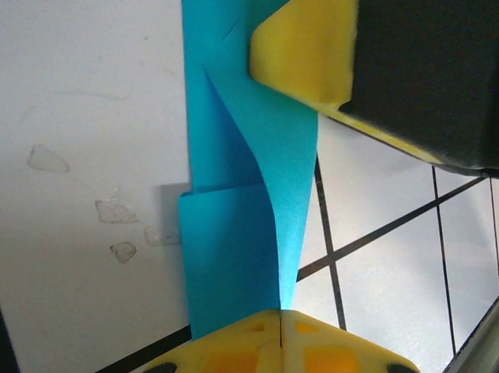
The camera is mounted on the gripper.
I want to know how far the teal paper located at <252, 136> is from the camera. [millimetres]
=> 104 millimetres
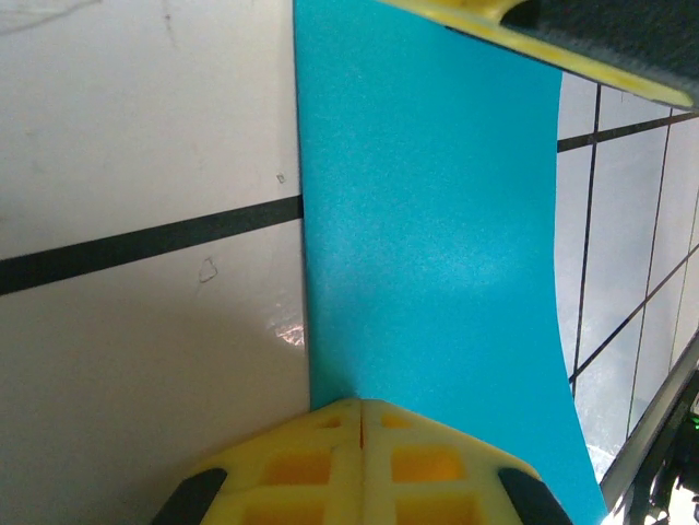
I want to know how far the teal sheet located at <428, 123> is from the camera. [millimetres]
=> 93 millimetres
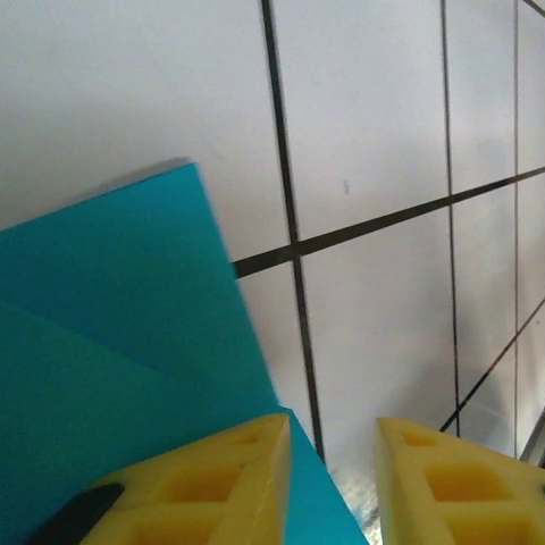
I want to know how far the teal paper located at <110, 343> is from the camera. [millimetres]
=> 75 millimetres
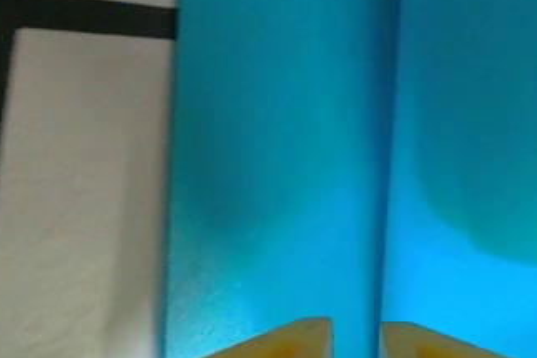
I want to know how far the teal paper located at <308, 50> is from the camera. [millimetres]
=> 102 millimetres
